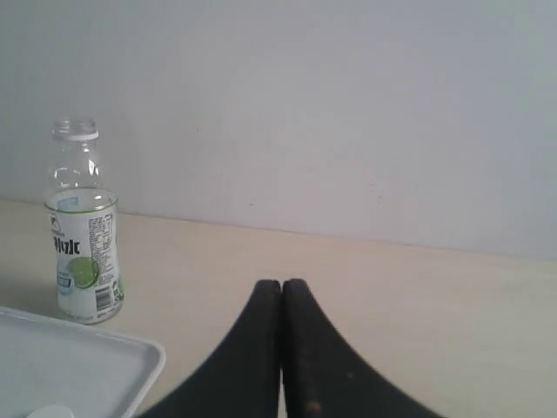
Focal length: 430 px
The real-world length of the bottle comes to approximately 0.220m.
